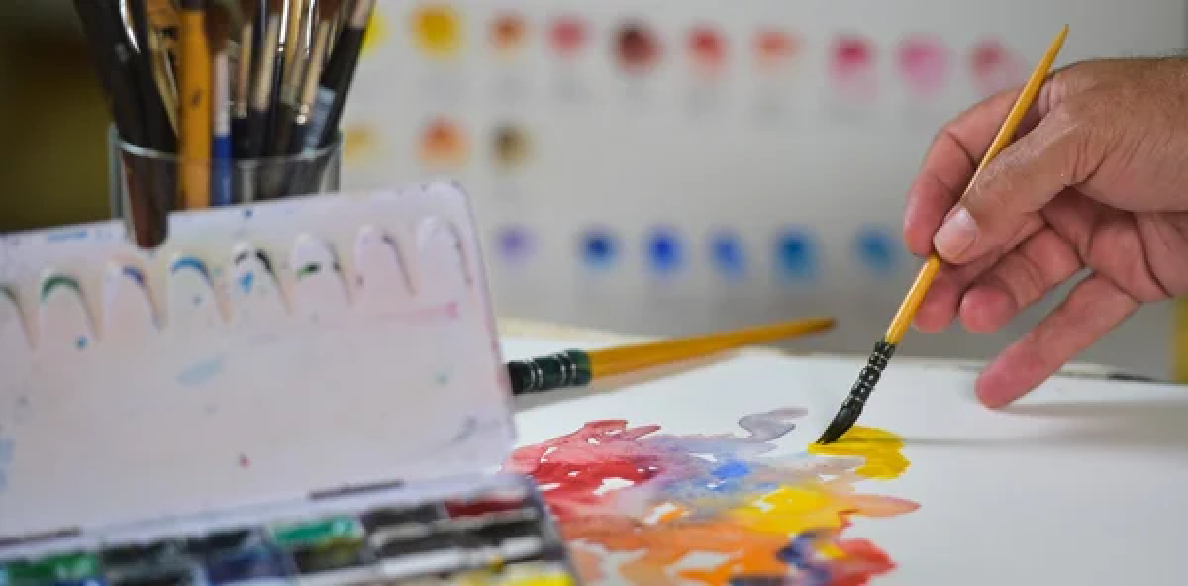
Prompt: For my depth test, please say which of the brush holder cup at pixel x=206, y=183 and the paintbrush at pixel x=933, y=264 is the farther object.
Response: The paintbrush.

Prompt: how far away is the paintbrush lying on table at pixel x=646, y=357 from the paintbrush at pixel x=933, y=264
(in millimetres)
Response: 126 mm

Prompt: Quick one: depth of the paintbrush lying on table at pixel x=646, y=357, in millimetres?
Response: 921 mm from the camera.

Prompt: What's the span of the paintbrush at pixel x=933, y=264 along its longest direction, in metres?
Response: About 0.187 m, I think.

